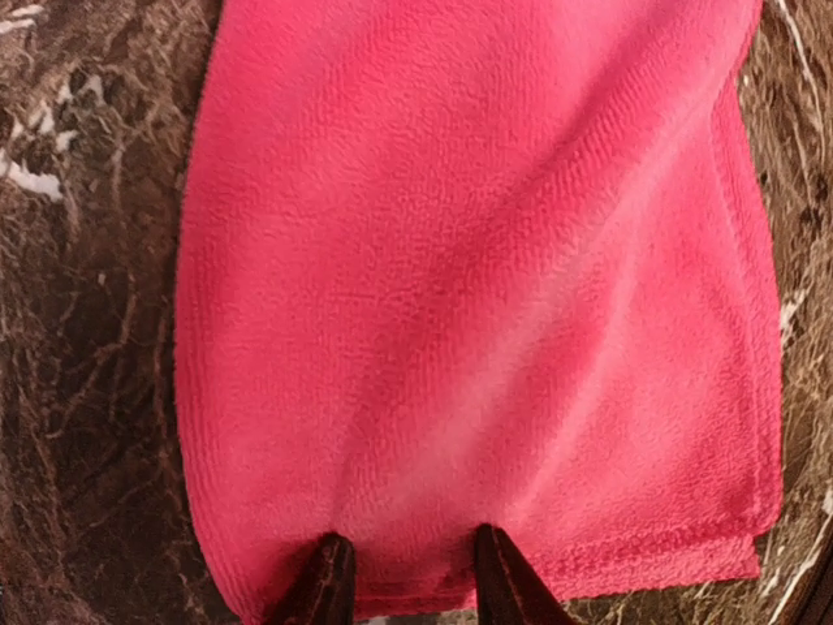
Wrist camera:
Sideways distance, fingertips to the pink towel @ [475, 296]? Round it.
1 centimeter to the right
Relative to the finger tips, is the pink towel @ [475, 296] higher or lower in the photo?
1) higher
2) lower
1
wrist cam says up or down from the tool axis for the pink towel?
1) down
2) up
2
